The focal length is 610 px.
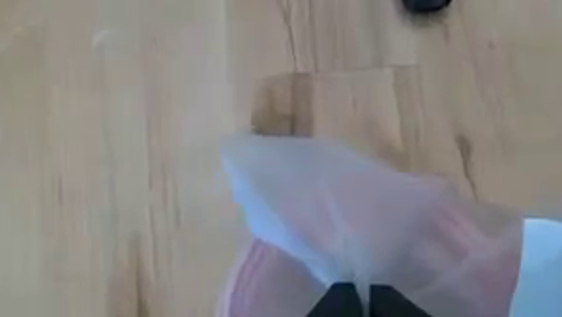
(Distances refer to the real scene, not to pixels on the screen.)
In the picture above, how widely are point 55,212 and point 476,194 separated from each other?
90 mm

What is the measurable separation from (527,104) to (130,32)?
0.298 feet

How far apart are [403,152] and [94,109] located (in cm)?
6.9

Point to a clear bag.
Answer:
(461, 274)

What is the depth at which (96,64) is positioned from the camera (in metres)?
0.143

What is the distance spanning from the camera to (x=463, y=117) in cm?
13.3

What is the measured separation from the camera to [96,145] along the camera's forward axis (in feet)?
0.449

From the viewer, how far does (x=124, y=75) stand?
0.141 meters

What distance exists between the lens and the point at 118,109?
13.9 cm

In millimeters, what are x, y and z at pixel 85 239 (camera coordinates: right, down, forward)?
(-42, 17, 131)

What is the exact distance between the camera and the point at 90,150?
0.449 feet

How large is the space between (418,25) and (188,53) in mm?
53

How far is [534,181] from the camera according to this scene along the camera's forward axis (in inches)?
5.02

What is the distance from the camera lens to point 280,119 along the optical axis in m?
0.136

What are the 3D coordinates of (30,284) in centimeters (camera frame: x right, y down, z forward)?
(-5.3, 2.7, 12.9)
